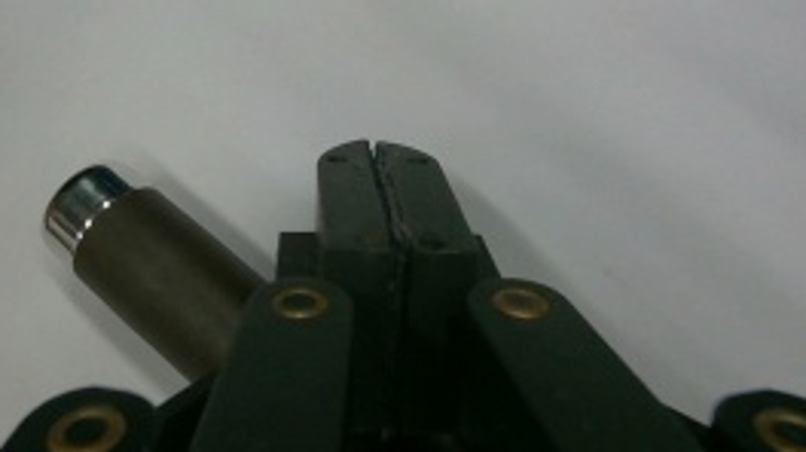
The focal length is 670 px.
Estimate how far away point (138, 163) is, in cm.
12.5
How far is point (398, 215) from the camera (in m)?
0.078
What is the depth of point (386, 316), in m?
0.073
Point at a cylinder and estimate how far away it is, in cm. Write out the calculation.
Location: (151, 264)
Edge pixels: (113, 309), (190, 214)
Span in the image = √((190 − 113)² + (309 − 214)²) = 122 px
Actual span ≈ 1.6 cm
Depth = focal length × actual span ÷ span in the image = 670 × 1.6 ÷ 122 = 8.8 cm
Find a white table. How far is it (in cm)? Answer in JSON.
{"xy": [660, 22], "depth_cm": 12.1}
